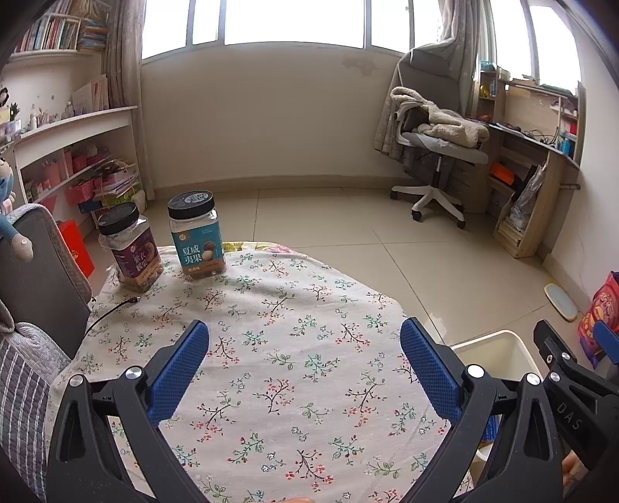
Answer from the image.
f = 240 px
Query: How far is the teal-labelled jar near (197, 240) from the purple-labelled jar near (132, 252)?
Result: 136 millimeters
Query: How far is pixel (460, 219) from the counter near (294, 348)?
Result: 1376 millimeters
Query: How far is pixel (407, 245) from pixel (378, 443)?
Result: 993 millimeters
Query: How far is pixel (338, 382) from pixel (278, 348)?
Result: 103 millimeters
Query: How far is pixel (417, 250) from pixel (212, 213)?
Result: 940 millimeters
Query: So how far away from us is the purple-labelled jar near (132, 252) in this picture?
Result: 362 millimeters
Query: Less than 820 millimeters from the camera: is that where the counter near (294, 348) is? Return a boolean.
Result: true
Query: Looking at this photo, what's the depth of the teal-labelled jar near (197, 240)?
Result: 409 millimeters
